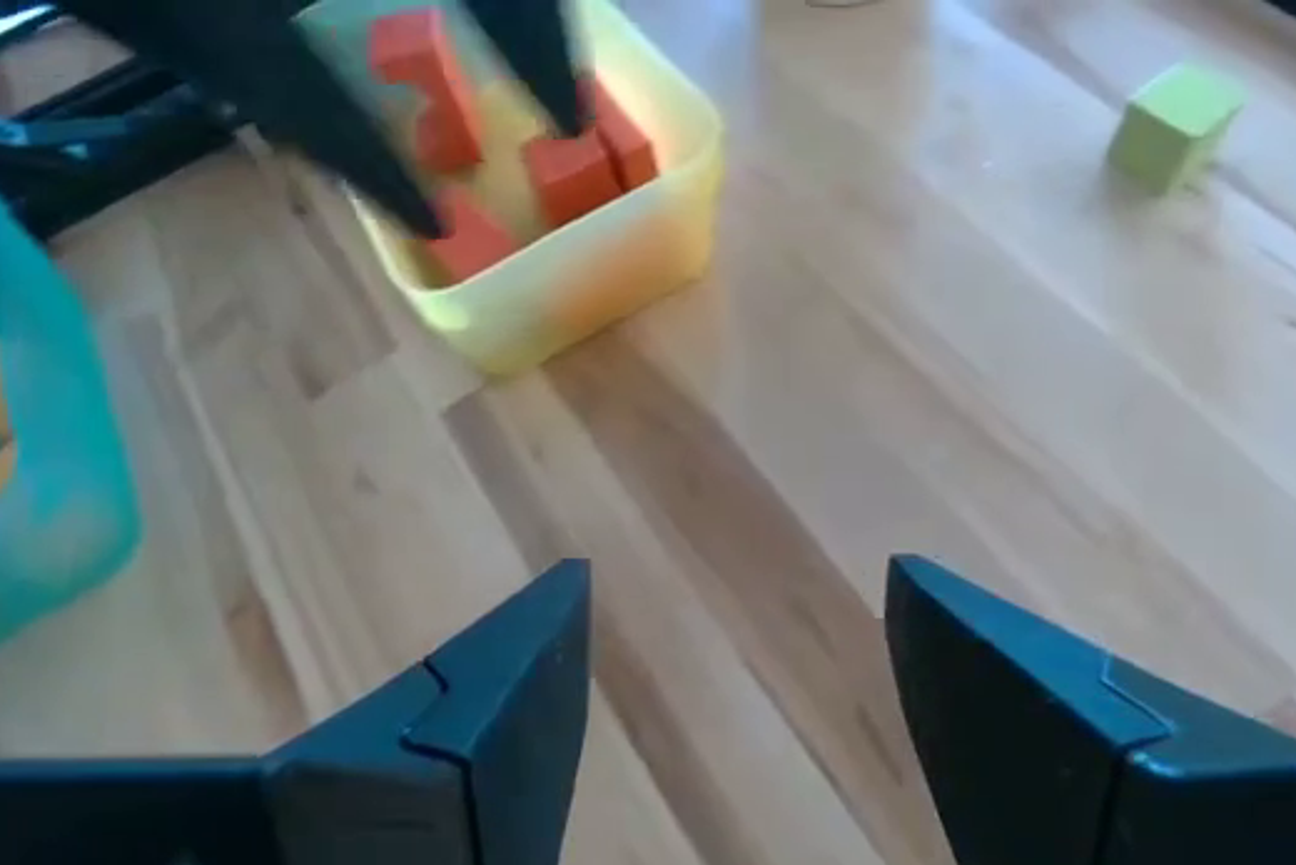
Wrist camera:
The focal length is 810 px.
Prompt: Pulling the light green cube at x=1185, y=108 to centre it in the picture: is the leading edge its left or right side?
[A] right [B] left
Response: B

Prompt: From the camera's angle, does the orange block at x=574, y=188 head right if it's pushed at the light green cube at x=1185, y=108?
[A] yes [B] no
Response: A

